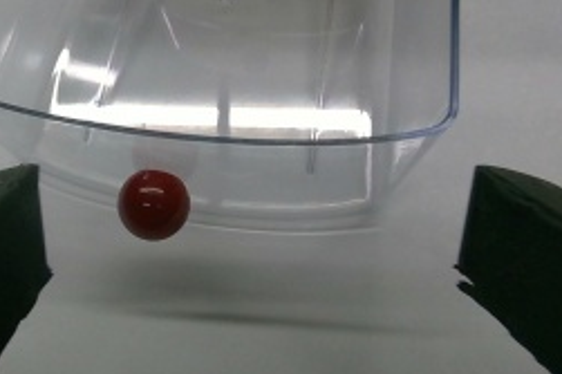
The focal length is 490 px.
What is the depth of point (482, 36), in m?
0.178
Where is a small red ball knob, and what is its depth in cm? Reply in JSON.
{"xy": [151, 202], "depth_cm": 11.2}
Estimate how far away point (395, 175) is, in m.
0.151
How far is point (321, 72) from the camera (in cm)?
17.4
